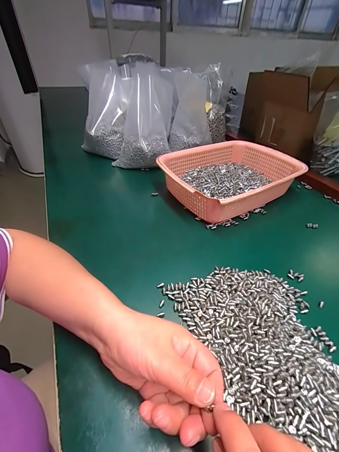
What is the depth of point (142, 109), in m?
0.48
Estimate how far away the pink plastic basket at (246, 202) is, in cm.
48.1
